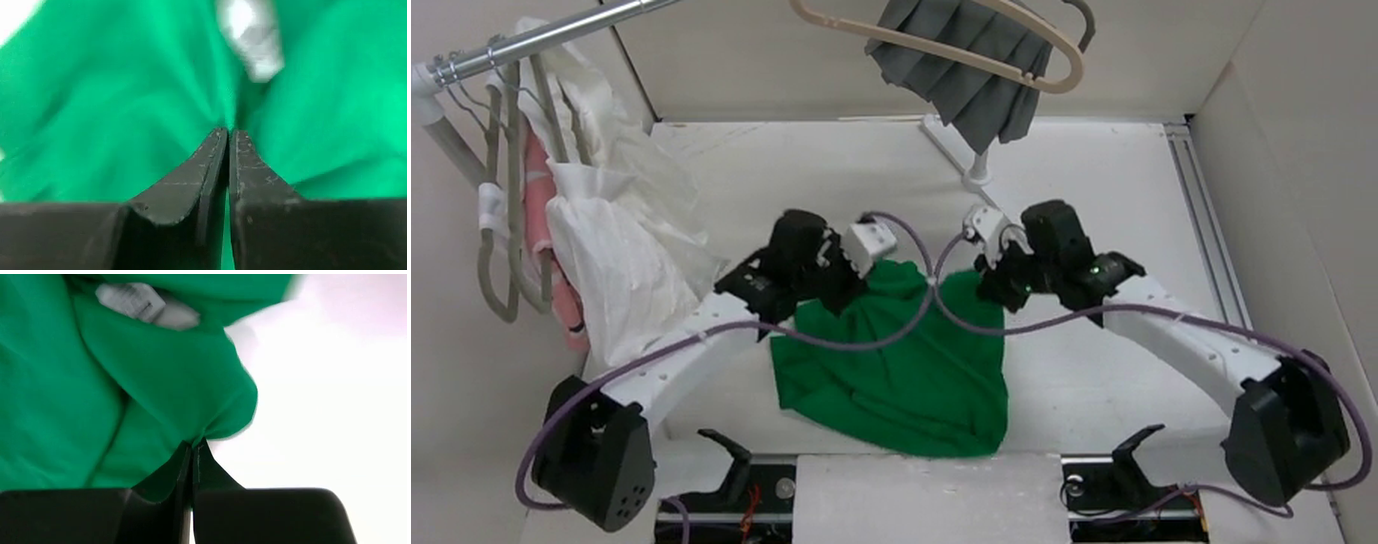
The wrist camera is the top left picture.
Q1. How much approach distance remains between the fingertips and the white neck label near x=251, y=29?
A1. Close to 3 inches.

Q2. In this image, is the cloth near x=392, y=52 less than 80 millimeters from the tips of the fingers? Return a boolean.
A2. False

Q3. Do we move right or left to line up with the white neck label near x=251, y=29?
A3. The white neck label near x=251, y=29? right.

